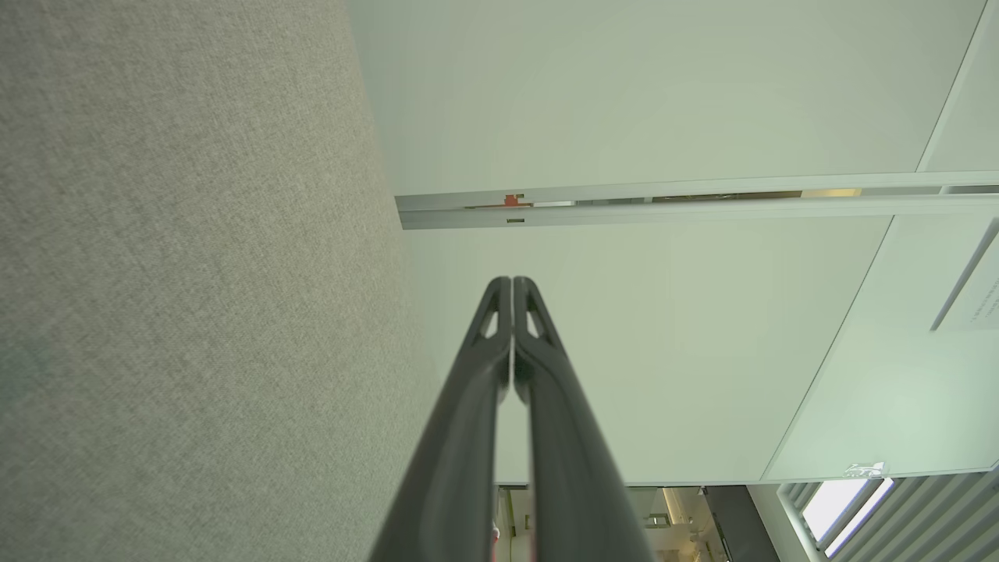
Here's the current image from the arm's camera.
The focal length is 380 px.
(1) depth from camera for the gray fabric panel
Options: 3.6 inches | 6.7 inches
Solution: 6.7 inches
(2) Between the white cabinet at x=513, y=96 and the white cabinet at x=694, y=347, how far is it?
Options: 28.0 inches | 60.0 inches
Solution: 28.0 inches
